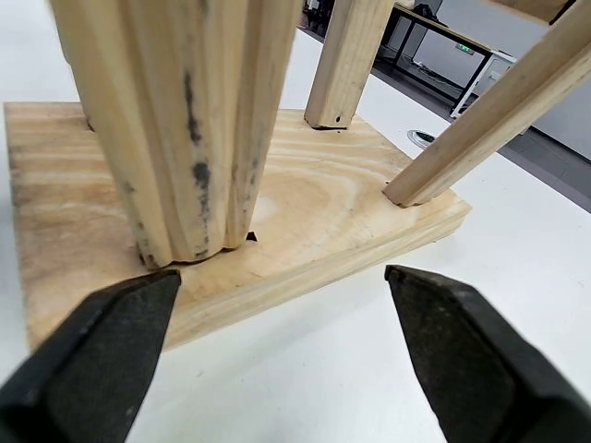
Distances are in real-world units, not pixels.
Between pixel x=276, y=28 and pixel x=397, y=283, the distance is 80 millimetres.
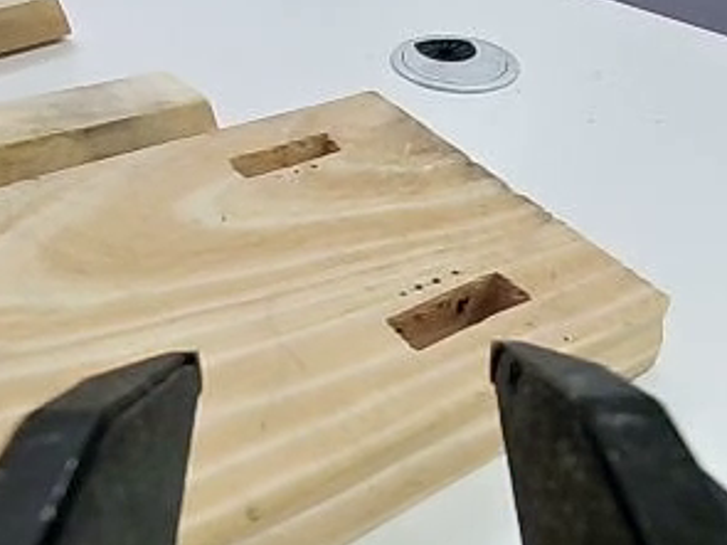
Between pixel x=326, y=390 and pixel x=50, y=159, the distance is 142 millimetres.
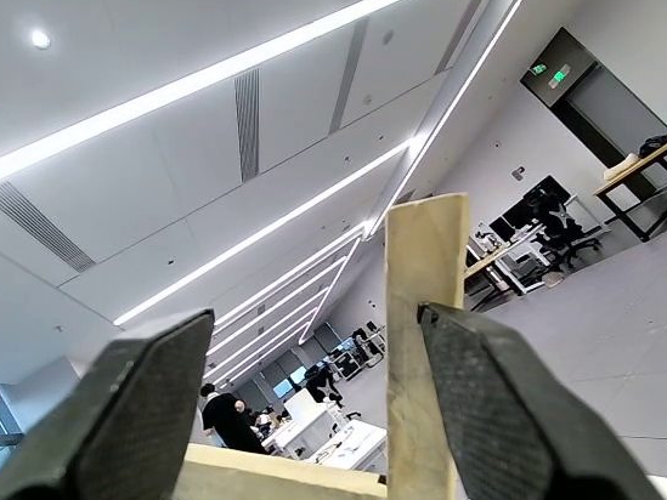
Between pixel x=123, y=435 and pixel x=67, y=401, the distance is 11 millimetres.
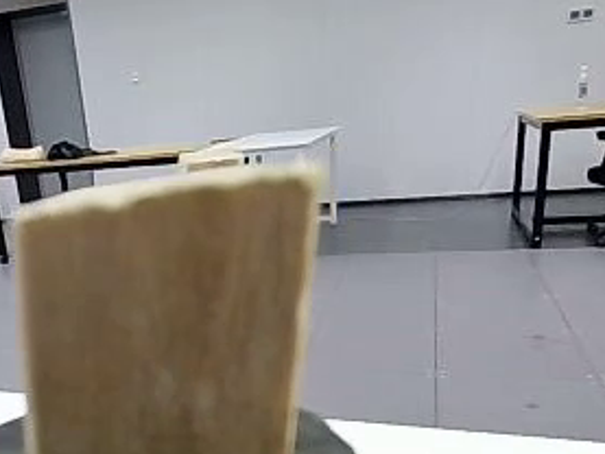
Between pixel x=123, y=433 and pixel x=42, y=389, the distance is 9 millimetres.
